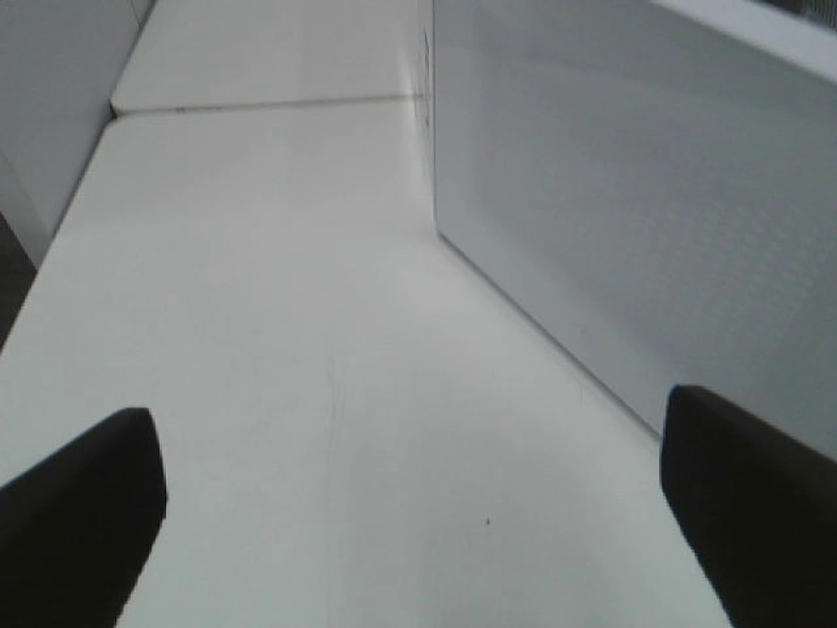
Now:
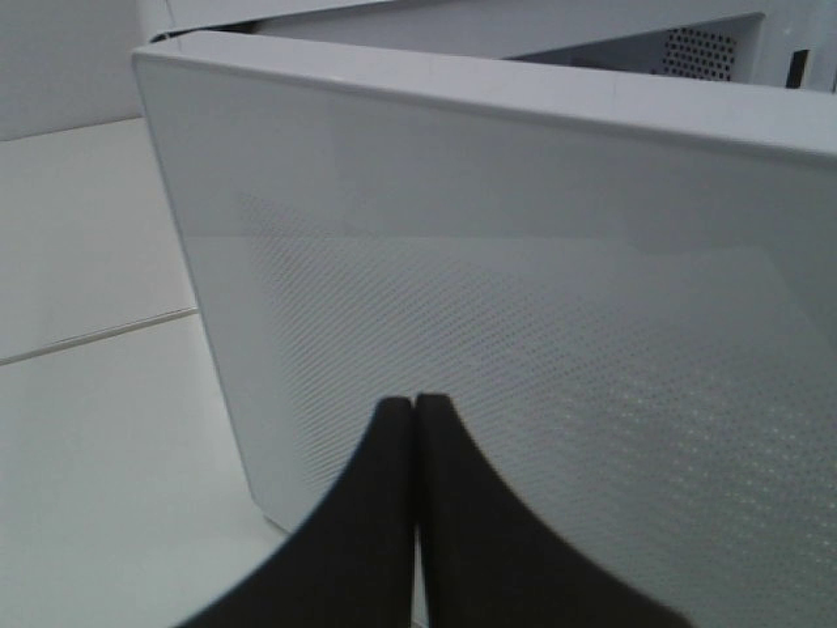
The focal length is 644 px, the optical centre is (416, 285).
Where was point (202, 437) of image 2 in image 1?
[402, 183]
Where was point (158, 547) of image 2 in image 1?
[371, 236]
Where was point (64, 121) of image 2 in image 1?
out of view
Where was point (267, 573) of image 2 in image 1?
on the gripper
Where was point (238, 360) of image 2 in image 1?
[448, 126]
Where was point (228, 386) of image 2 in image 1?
[436, 142]
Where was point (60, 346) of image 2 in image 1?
[312, 103]
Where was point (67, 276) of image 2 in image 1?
[316, 52]
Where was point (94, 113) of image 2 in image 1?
out of view
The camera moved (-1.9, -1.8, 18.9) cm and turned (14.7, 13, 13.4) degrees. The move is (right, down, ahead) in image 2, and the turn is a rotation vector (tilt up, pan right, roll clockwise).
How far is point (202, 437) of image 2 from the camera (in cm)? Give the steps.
Match in image 1: (402, 183)
Lens distortion: small
Corrected for the turn = (402, 183) rotated by (-14.7, -13, -13.4) degrees = (249, 372)
Parallax in y = 372 - 437 = -65 px
Pixels from centre = 372 - 285 = 87 px
Depth = (focal length · move down - pixels from centre · move ahead) / parallax = (644 · (-1.8) - 87 · 18.9) / (-65) = (-1159.2 - 1644.3) / (-65) = -2803.5 / (-65) = 43.1 cm
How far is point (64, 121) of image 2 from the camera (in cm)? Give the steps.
Match in image 1: out of view, so can't triangulate
Depth ≈ 100.2 cm
